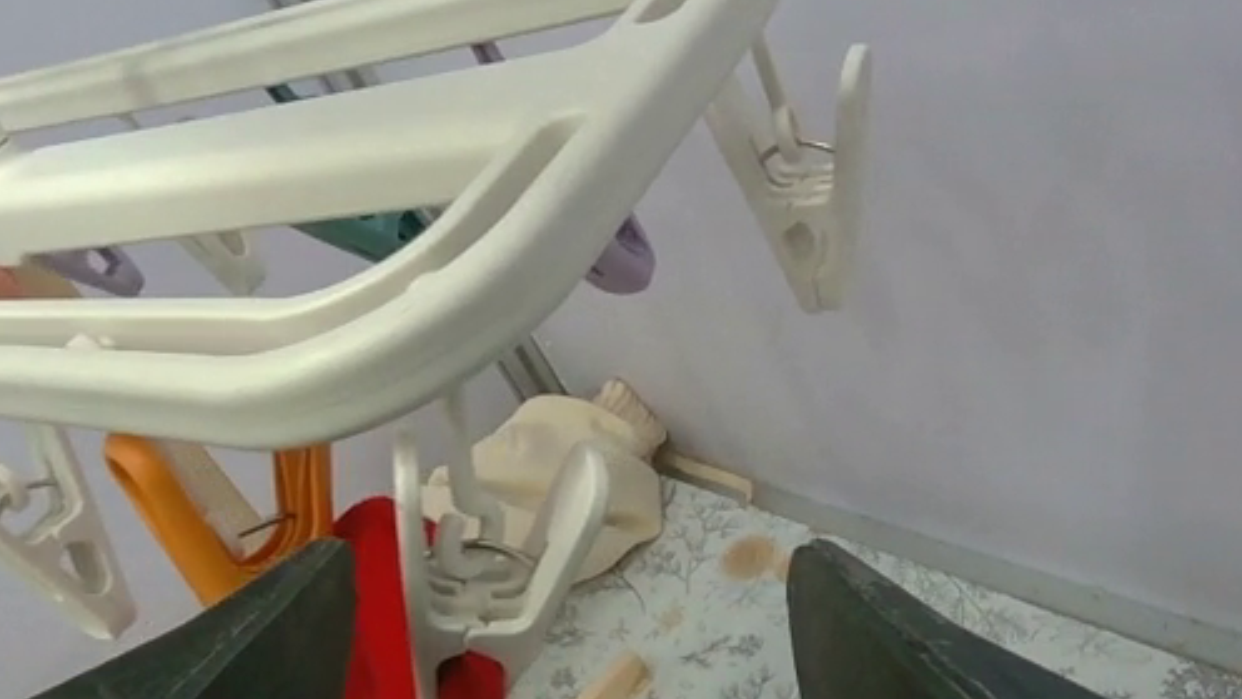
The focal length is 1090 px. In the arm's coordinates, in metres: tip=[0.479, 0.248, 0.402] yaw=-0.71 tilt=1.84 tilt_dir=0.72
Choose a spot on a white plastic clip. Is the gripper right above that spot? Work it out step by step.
White plastic clip: pixel (482, 585)
Where the gripper would land: (570, 566)
Offset right in the picture ≈ -0.012 m
Offset up in the picture ≈ -0.001 m
Picture right, in the arm's axes = (cos(yaw), sin(yaw)) = (cos(-0.71), sin(-0.71)) = (0.758, -0.652)
Picture up, in the arm's axes = (-sin(yaw), cos(yaw)) = (0.652, 0.758)
Move = offset right × picture right + offset up × picture up = -0.012 × (0.758, -0.652) + (-0.001) × (0.652, 0.758) = (-0.010, 0.007) m
Target = tip + move = (0.479, 0.248) + (-0.010, 0.007) = (0.469, 0.255) m
Distance to move = √((-0.010)² + 0.007²) = 0.012 m
Lined up (within 0.02 m)? 0.012 < 0.02, so yes
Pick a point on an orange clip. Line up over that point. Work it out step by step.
Orange clip: pixel (304, 489)
Where the gripper would land: (570, 566)
Offset right in the picture ≈ -0.043 m
Offset up in the picture ≈ 0.029 m
Picture right, in the arm's axes = (cos(yaw), sin(yaw)) = (cos(-0.71), sin(-0.71)) = (0.758, -0.652)
Picture up, in the arm's axes = (-sin(yaw), cos(yaw)) = (0.652, 0.758)
Move = offset right × picture right + offset up × picture up = -0.043 × (0.758, -0.652) + 0.029 × (0.652, 0.758) = (-0.014, 0.050) m
Target = tip + move = (0.479, 0.248) + (-0.014, 0.050) = (0.465, 0.298) m
Distance to move = √((-0.014)² + 0.050²) = 0.052 m
Lined up already (within 0.02 m)? 0.052 ≥ 0.02, so no
